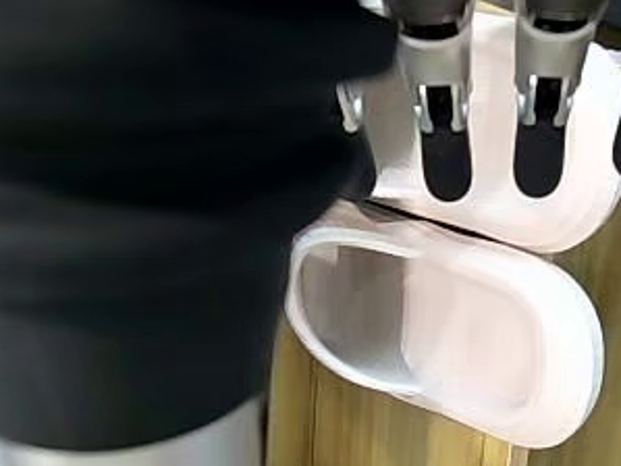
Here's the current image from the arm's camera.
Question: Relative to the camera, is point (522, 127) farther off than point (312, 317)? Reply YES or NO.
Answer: NO

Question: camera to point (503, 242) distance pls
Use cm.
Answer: Approx. 28.9 cm

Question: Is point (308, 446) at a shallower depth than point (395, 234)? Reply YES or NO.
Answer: NO

